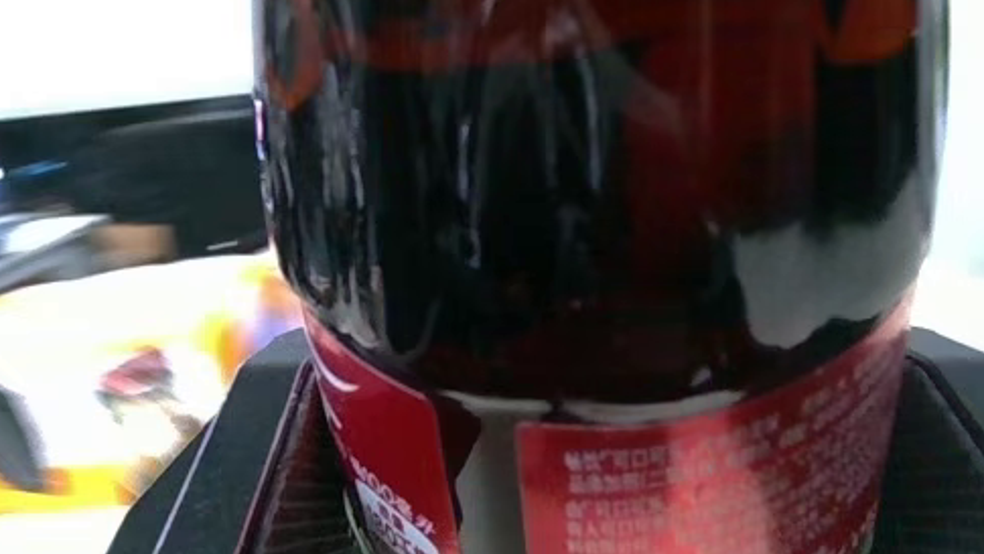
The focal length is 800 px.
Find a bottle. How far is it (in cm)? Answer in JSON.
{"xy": [591, 439], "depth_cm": 5.2}
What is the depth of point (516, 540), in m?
0.057
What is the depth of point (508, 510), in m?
0.056
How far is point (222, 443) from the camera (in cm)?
6.6
